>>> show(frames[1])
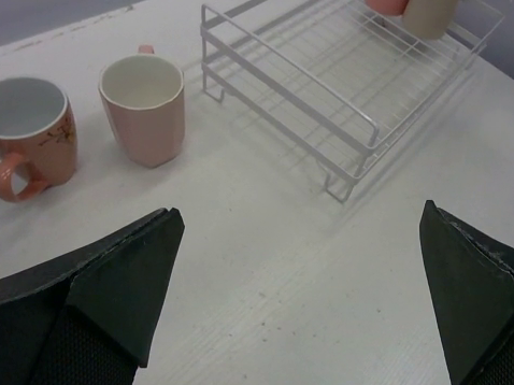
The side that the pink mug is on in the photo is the left.
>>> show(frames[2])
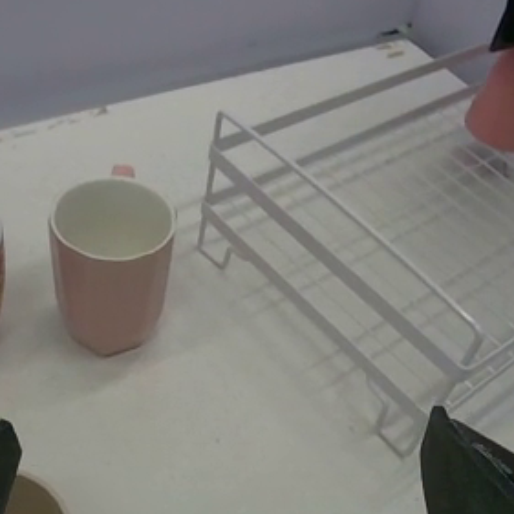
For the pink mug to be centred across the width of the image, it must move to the right.
